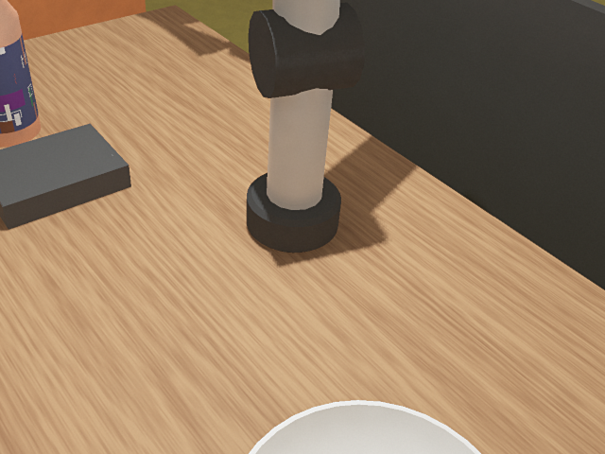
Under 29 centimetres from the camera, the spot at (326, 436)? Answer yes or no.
No

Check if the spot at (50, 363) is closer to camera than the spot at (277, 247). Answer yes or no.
Yes

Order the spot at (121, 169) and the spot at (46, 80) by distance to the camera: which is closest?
The spot at (121, 169)

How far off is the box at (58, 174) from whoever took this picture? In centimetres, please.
58.8 centimetres

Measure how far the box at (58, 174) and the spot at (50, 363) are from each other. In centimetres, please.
18.5 centimetres

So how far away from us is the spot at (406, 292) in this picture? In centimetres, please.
54.3 centimetres

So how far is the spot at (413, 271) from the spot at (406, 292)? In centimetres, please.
2.6 centimetres

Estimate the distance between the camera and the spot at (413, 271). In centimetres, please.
56.2 centimetres

